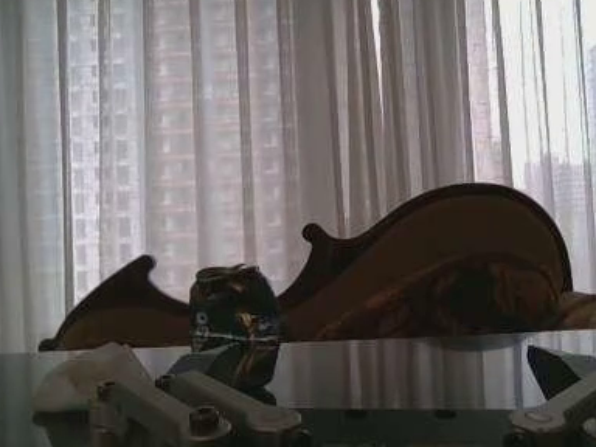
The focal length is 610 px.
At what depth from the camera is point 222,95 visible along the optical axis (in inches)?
102.76

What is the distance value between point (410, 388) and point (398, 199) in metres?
2.076

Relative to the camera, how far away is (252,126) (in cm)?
259.3

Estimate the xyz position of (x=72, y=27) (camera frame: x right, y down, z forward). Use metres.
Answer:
(-0.963, -0.845, 2.692)

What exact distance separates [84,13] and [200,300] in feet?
8.251

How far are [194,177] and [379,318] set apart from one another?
4.056 feet

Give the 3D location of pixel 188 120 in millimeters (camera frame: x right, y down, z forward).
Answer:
(-457, -438, 2622)

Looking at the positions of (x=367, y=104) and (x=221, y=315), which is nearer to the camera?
(x=221, y=315)

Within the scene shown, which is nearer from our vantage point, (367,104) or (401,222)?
(401,222)

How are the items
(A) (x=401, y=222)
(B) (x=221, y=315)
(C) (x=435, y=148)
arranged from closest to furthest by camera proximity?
(B) (x=221, y=315) < (A) (x=401, y=222) < (C) (x=435, y=148)

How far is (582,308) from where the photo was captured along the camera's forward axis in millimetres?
1503

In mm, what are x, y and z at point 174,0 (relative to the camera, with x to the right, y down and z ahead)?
(-523, -956, 2646)

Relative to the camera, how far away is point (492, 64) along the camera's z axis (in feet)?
8.251

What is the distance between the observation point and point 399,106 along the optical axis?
99.74 inches

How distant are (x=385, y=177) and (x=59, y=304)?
57.83 inches

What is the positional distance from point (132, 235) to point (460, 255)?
1.491 meters

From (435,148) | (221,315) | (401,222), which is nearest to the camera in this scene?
(221,315)

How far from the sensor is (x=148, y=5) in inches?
104.63

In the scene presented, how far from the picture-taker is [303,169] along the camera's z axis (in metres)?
2.566

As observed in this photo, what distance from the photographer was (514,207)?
186.4cm

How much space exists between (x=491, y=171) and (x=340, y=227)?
2.221 feet

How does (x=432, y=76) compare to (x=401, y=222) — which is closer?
(x=401, y=222)

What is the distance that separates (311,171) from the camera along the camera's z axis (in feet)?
8.408
